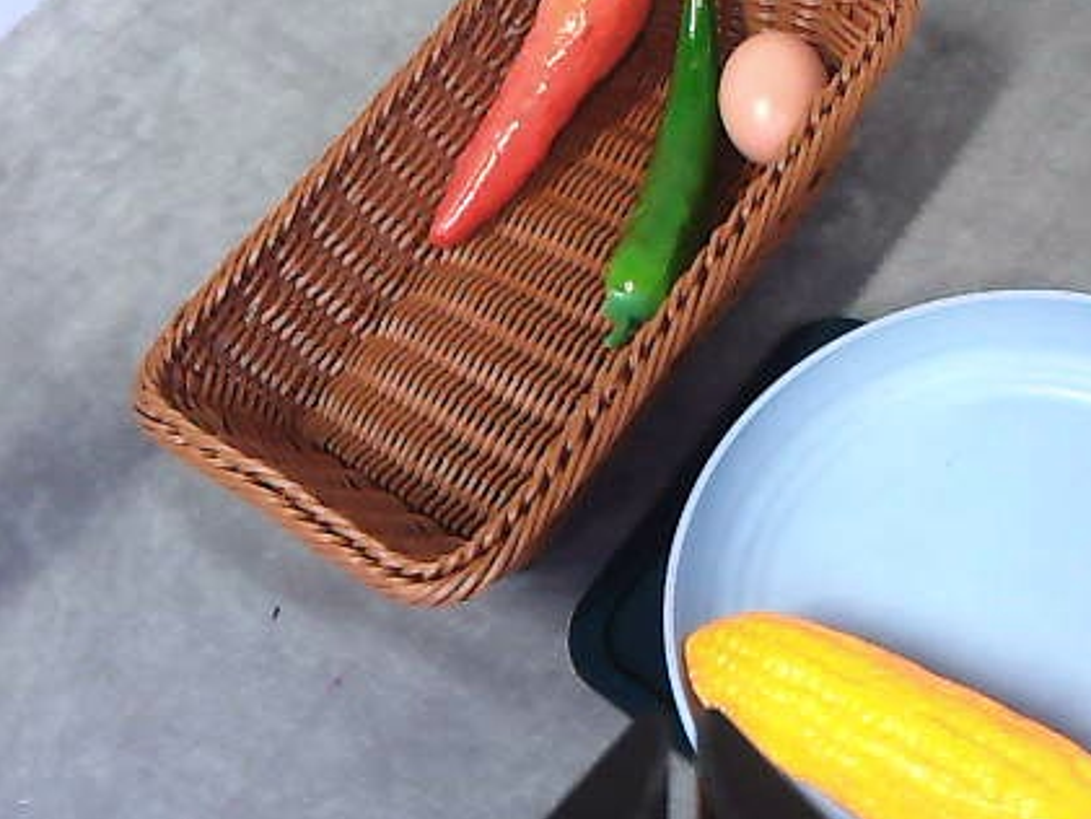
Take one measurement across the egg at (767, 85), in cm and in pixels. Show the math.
True size ≈ 4.8 cm
Edge pixels: (736, 144), (794, 37)
Apparent size = √((794 - 736)² + (144 - 37)²) = 122 px
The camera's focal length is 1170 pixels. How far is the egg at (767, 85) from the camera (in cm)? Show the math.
Depth = focal length × true size / apparent size = 1170 × 4.8 / 122 = 46.0 cm
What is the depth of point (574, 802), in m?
0.097
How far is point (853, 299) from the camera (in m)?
0.441
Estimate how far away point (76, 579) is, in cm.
48.8
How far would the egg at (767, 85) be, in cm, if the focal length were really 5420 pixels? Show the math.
Depth = focal length × true size / apparent size = 5420 × 4.8 / 122 = 213.2 cm
